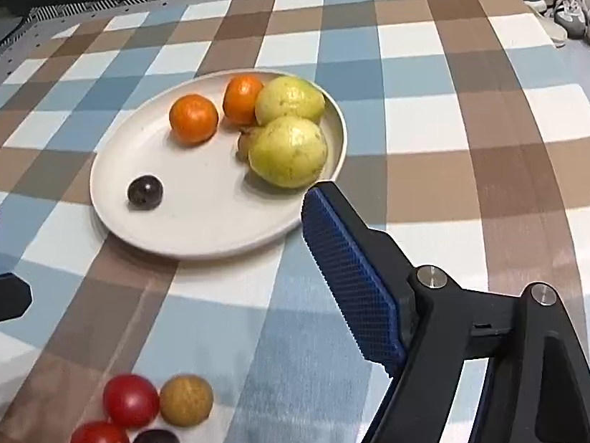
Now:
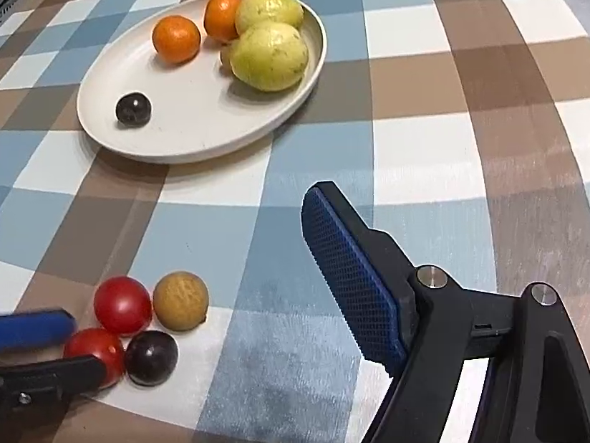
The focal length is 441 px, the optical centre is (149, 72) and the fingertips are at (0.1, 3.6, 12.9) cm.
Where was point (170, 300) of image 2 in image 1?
[177, 404]
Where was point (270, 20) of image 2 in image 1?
[292, 115]
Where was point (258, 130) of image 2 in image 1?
[272, 234]
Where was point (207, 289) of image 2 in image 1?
[212, 392]
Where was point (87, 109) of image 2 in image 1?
[99, 189]
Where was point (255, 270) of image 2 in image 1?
[260, 371]
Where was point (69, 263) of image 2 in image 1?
[76, 347]
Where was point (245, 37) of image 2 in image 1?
[266, 133]
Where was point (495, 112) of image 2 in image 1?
[507, 220]
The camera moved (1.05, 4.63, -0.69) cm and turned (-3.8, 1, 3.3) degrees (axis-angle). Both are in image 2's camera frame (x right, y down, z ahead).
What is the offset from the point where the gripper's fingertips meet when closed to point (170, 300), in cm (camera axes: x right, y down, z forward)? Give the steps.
Same point in image 1: (177, 404)
Lens distortion: too large to triangulate
Estimated depth ≈ 21.0 cm
Right of the camera ≈ 1.1 cm
Down from the camera ≈ 12.0 cm
From the fingertips = (right, down, depth) − fingertips = (1.1, 12.0, 21.0) − (0.1, 3.6, 12.9) = (1.0, 8.4, 8.1) cm
Between the fingers? no
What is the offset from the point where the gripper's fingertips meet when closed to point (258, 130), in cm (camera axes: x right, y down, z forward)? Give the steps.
Same point in image 1: (272, 234)
Lens distortion: too large to triangulate
Estimated depth ≈ 28.6 cm
Right of the camera ≈ 7.2 cm
Down from the camera ≈ 3.9 cm
From the fingertips = (right, down, depth) − fingertips = (7.2, 3.9, 28.6) − (0.1, 3.6, 12.9) = (7.1, 0.3, 15.7) cm
Between the fingers? no
